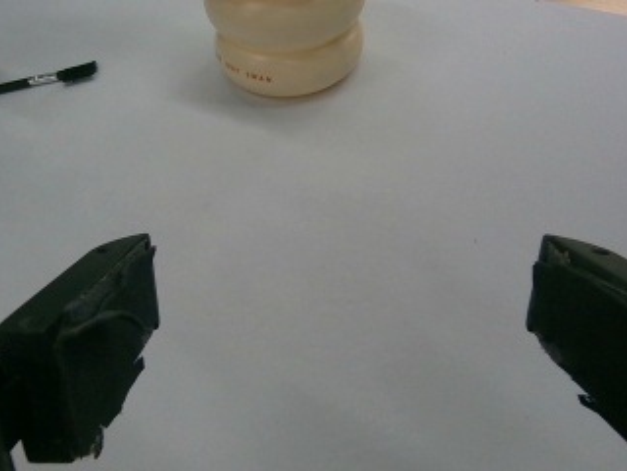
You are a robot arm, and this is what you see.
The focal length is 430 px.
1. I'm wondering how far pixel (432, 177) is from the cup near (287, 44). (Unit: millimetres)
Around 114 millimetres.
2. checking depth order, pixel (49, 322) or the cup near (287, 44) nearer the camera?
Pixel (49, 322).
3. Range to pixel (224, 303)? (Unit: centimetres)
Around 19.7 centimetres.
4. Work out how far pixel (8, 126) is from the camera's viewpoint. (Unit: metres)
Around 0.283 metres.
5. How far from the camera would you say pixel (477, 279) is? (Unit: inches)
Around 7.8 inches.
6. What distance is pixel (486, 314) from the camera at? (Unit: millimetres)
Around 188 millimetres.
